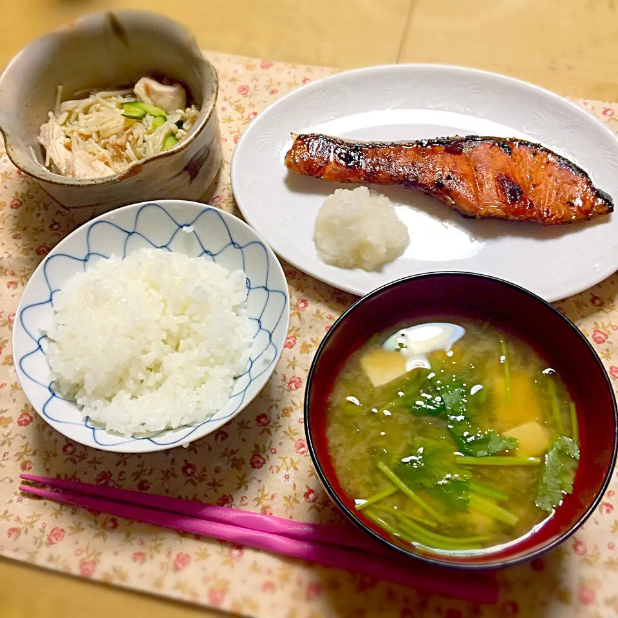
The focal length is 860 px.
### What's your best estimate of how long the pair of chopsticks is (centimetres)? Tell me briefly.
Looks like 20.2 cm.

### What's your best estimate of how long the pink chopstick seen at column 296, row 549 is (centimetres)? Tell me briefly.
Looks like 20.0 cm.

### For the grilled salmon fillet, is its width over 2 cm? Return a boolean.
True

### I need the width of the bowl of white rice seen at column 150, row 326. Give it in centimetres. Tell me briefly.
Around 12.2 cm across.

